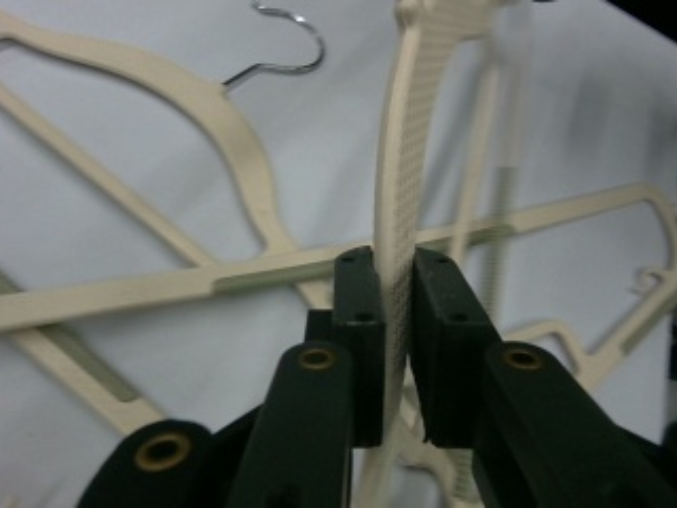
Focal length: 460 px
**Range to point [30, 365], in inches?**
5.8 in

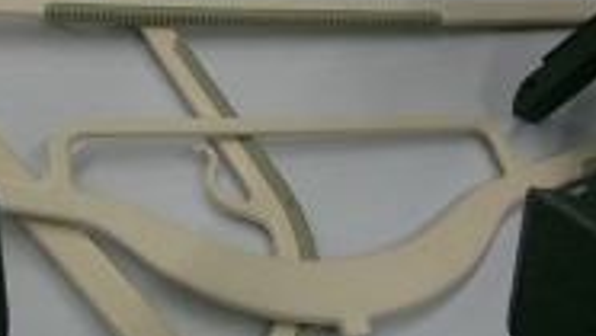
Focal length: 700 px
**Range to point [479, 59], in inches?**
11.2 in

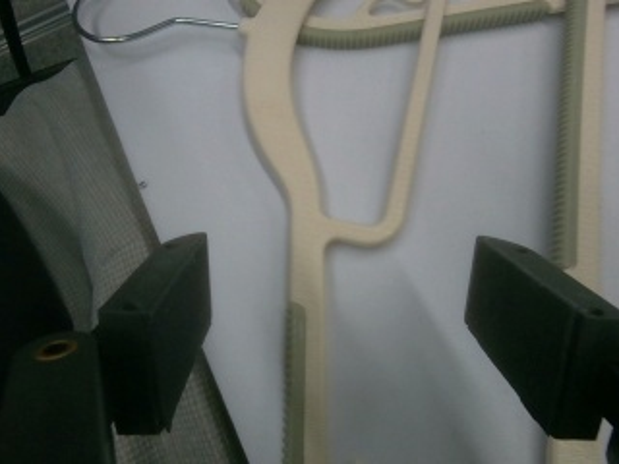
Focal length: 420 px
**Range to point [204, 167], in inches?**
5.9 in

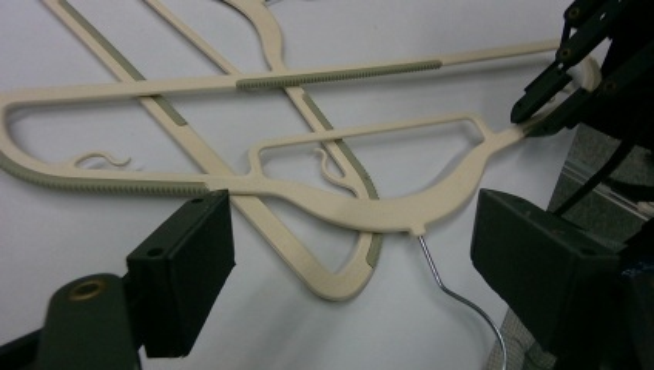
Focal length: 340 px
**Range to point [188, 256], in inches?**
2.9 in

